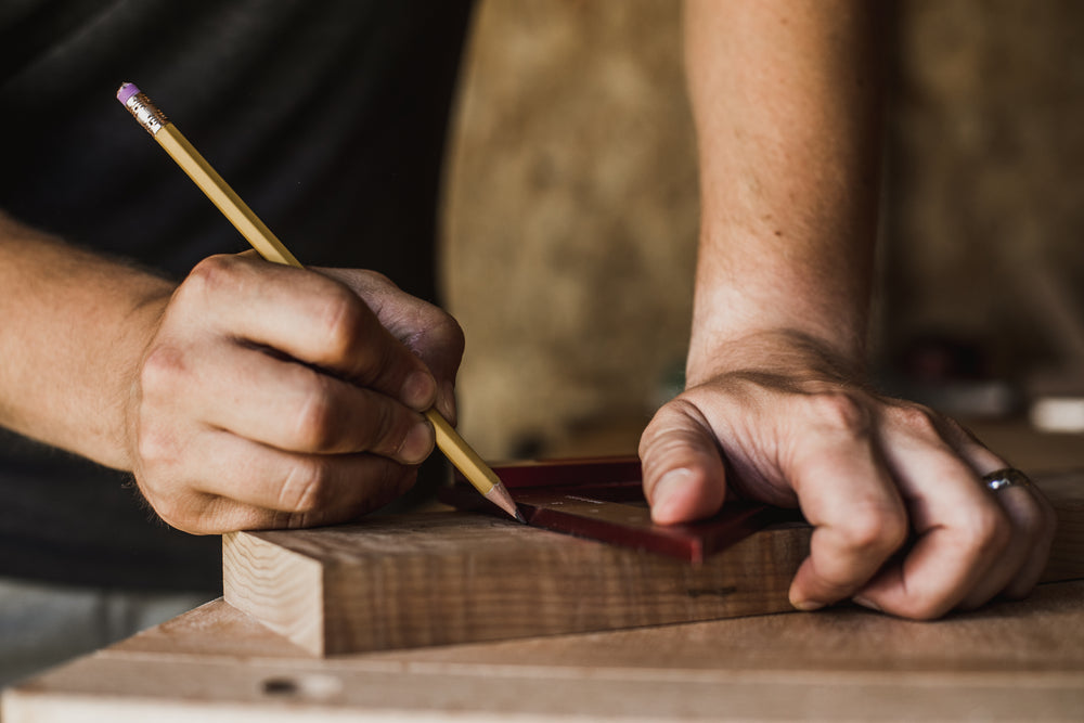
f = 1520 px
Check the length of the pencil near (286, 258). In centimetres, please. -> 18.4
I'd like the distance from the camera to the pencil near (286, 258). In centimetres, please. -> 47.2
